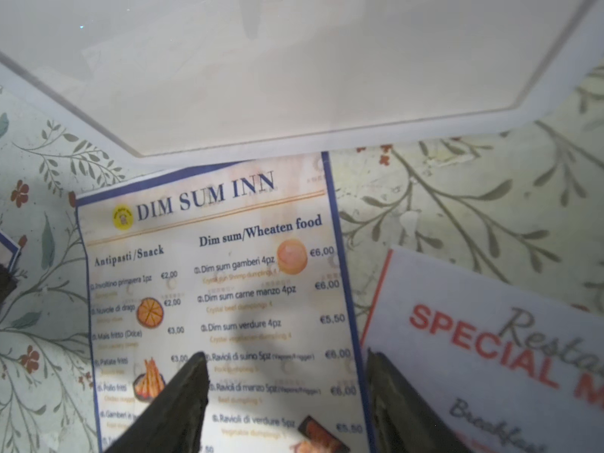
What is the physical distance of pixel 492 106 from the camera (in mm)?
86

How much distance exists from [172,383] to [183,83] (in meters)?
0.09

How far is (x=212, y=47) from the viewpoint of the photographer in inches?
2.58

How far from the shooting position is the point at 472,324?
0.09m

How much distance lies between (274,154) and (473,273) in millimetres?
86

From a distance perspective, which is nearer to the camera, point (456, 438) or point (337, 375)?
point (456, 438)

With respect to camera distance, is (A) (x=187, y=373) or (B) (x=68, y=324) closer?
(A) (x=187, y=373)

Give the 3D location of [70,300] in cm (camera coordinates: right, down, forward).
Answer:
(-13.2, 3.9, 13.9)

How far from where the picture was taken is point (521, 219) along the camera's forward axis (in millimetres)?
89

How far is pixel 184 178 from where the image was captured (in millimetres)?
124

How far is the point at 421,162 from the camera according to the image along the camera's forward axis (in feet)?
0.32

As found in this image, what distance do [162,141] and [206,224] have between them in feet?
0.13

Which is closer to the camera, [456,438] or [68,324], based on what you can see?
[456,438]

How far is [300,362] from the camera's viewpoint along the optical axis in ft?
0.35

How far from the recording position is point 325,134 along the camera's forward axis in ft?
0.33

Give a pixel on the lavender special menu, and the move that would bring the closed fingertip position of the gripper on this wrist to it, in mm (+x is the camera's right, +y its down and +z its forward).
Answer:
(509, 353), offset (73, -10, -7)

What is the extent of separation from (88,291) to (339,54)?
6.49 inches

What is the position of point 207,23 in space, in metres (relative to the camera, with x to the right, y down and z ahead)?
(-0.023, -0.045, 0.059)
